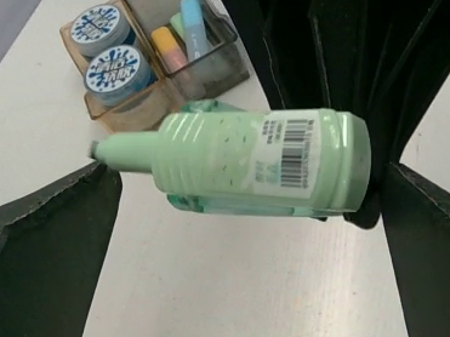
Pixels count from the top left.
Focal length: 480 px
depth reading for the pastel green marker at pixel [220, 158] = 11 cm.
